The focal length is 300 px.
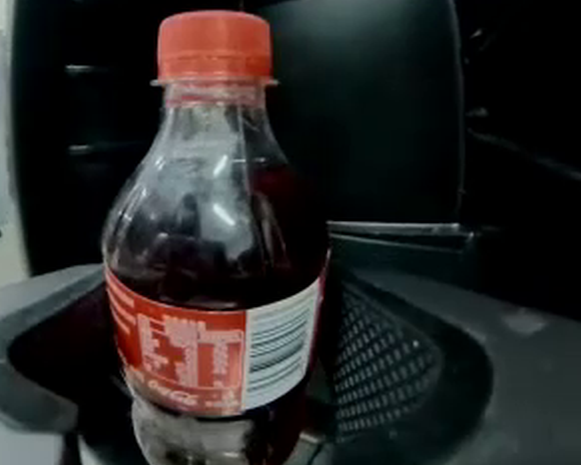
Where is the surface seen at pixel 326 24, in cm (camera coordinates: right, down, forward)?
(5.6, -24.5, 31.3)

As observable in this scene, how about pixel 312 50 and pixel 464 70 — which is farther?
pixel 312 50

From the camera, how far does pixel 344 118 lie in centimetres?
35.4

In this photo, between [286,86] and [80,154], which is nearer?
[80,154]

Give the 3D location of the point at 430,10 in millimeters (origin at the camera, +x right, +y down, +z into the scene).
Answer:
(165, -219, 262)

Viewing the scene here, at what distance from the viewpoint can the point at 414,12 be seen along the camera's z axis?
0.27m

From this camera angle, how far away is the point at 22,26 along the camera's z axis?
131 mm

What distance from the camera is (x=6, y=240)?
804mm

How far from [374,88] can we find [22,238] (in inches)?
15.18

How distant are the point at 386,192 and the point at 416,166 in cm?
4.7

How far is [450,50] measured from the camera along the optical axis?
27.1 centimetres

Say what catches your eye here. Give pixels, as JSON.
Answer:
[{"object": "soda bottle", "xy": [216, 262]}]

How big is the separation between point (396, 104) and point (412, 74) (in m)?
0.04

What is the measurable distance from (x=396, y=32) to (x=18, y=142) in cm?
38.8

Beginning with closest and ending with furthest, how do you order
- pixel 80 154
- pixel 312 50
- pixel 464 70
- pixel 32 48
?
pixel 32 48 < pixel 80 154 < pixel 464 70 < pixel 312 50

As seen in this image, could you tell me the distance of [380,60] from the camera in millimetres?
308

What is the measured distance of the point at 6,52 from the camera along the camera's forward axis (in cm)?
13.2

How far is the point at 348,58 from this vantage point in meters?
0.32
